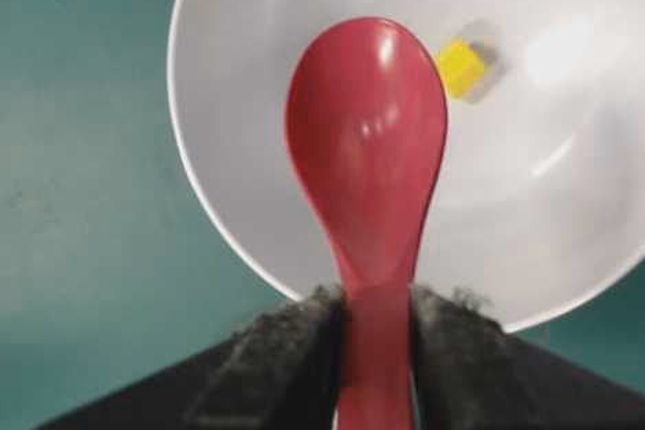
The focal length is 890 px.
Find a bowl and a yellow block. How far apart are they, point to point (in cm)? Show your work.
Bowl: at (583, 139), depth ≈ 26.0 cm
Yellow block: at (461, 66), depth ≈ 26.3 cm
Difference in the image plane ≈ 4.2 cm
Depth difference = 26.3 - 26.0 = 0.3 cm
Distance = sqrt(difference in the image plane^2 + depth difference^2) = sqrt(4.2^2 + 0.3^2) = 4.2 cm
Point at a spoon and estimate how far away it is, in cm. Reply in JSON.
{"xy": [358, 197], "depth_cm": 16.6}
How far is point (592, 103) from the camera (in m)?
0.265
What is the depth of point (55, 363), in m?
0.340
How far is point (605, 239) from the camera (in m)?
0.227
